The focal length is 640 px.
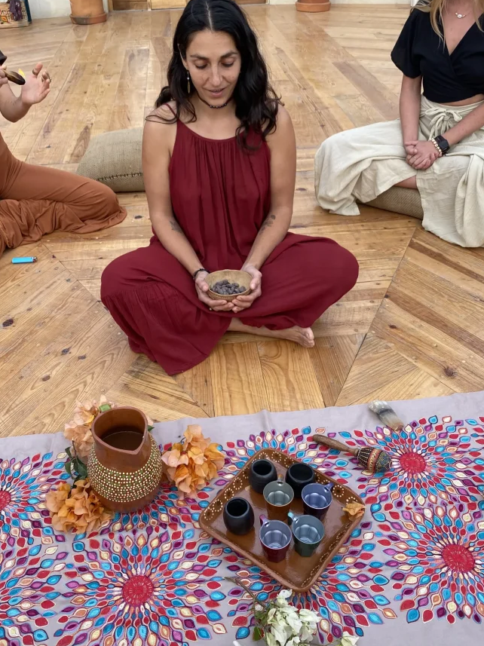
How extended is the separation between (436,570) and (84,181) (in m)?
2.23

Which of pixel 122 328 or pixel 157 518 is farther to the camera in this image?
pixel 122 328

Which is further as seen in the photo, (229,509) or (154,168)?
(154,168)

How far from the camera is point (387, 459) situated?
176 cm

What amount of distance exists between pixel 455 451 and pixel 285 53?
4350 mm

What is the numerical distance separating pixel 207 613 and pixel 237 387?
30.4 inches

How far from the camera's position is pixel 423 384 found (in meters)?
2.09

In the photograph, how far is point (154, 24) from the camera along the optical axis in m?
6.35

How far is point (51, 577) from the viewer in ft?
5.04

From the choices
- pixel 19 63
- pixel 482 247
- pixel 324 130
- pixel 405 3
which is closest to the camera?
pixel 482 247

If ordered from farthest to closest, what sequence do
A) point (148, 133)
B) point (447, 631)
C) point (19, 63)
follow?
point (19, 63) → point (148, 133) → point (447, 631)

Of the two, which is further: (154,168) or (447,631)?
(154,168)

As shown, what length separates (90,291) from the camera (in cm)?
257

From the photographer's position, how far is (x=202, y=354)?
219cm

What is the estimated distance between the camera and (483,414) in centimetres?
196

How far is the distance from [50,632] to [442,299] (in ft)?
5.82

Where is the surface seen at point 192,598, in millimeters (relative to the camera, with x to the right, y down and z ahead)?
(-114, 633, 1494)

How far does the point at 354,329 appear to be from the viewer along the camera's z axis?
92.2 inches

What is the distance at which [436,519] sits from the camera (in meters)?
1.67

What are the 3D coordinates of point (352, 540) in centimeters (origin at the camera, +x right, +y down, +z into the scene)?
(27, 54, 162)

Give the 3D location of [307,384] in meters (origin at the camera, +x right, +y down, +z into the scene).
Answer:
(0.21, 0.20, 2.10)

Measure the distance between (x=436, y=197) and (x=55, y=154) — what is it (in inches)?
84.4

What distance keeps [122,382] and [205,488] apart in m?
0.53
